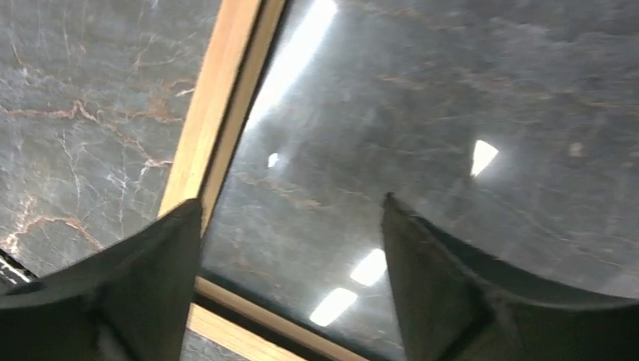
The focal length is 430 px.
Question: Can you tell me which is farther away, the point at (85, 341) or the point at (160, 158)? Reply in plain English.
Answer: The point at (160, 158) is the more distant one.

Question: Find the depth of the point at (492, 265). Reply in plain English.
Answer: About 9.1 centimetres.

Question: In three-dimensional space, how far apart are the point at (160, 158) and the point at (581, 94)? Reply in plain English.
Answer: 18.4 centimetres or so.

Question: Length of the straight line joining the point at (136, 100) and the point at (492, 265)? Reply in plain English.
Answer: The distance is about 17.6 centimetres.

